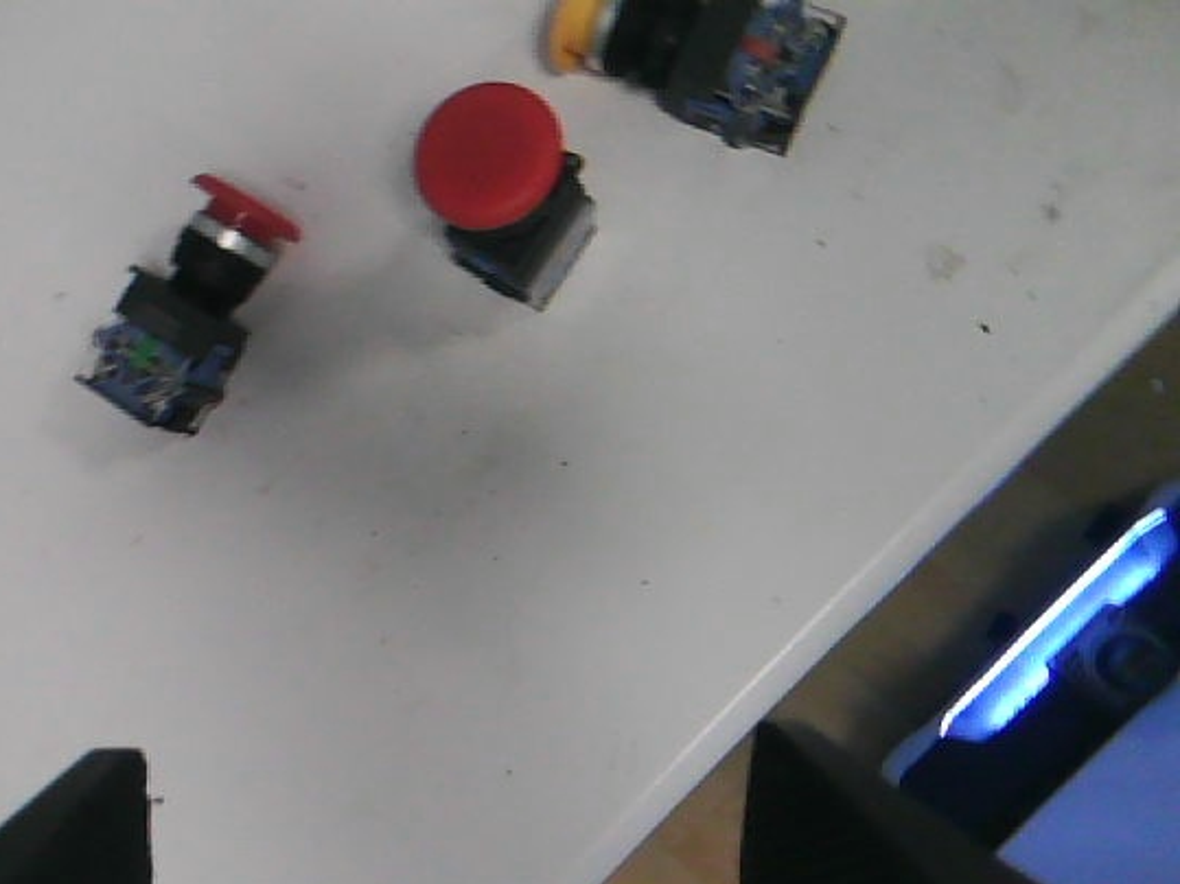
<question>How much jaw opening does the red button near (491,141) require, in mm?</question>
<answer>36 mm</answer>
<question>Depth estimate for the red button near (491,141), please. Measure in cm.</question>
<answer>26.0 cm</answer>
